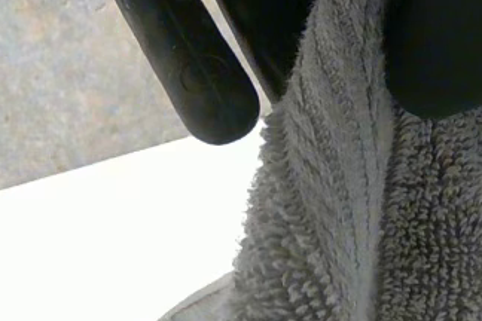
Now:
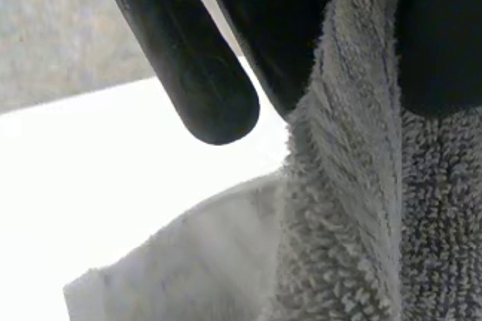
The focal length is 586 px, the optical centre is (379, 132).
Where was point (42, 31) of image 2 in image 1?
[29, 109]
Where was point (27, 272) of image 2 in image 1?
out of view
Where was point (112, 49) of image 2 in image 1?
[100, 124]
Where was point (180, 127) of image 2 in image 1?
[170, 204]
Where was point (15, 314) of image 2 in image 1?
out of view
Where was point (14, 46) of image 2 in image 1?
[0, 125]
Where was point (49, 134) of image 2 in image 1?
[35, 215]
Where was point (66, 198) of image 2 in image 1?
[52, 288]
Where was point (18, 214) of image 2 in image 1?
[1, 308]
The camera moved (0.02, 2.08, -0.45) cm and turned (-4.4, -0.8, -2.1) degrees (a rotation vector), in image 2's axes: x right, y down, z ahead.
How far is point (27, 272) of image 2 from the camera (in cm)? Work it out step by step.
Same point in image 1: out of view, so can't triangulate
Depth by eye ~ 33.7 cm
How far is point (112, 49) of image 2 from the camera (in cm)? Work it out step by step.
Same point in image 1: (100, 124)
Lens distortion: small
Without the rotation = (100, 124) rotated by (4.4, 0.8, 2.1) degrees = (110, 69)
Shift in y = 69 - 49 = 20 px
Pixels from centre = 69 - 132 = -63 px
Depth = (focal length * move down - pixels from centre * move ahead) / shift = (586 * 2.08 - (-63) * (-0.45)) / 20 = (1218.88 - 28.35) / 20 = 1190.53 / 20 = 59.5 cm
